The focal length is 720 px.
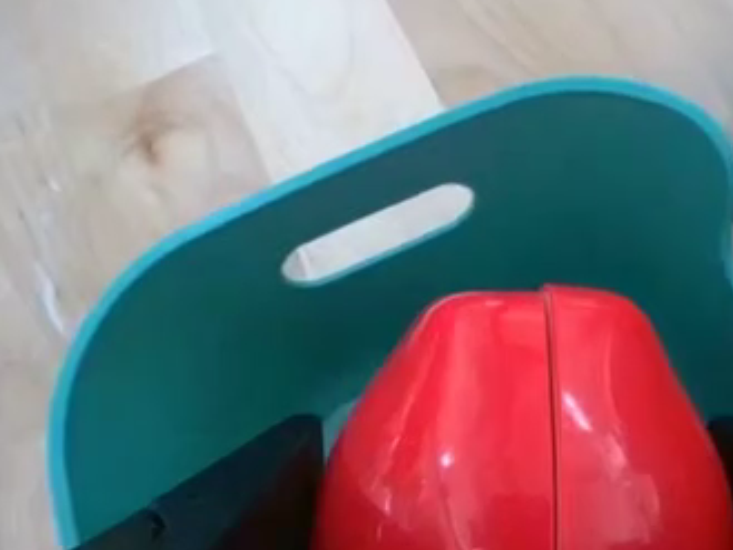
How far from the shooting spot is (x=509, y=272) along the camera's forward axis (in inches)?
5.48

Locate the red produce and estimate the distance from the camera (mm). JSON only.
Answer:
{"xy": [520, 506], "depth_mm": 78}

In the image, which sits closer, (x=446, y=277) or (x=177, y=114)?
(x=446, y=277)

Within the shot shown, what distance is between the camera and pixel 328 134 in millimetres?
182

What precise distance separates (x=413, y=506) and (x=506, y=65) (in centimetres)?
12.7

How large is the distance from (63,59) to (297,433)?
0.515 ft

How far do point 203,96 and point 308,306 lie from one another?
0.090m

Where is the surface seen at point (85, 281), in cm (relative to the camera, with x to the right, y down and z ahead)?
(-6.6, 0.2, 18.3)

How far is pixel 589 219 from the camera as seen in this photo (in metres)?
0.127

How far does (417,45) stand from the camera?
18.7 centimetres

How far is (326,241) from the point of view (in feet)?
0.562

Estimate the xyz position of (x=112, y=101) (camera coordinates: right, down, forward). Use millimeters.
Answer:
(-66, -45, 203)

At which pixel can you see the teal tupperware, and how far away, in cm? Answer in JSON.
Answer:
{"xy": [165, 323], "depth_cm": 11.2}

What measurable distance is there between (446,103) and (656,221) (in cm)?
7.3

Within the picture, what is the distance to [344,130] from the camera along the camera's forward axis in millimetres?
182

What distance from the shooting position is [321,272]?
16.9cm

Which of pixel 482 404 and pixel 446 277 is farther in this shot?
pixel 446 277

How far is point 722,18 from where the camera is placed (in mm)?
168

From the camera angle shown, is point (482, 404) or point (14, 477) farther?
point (14, 477)
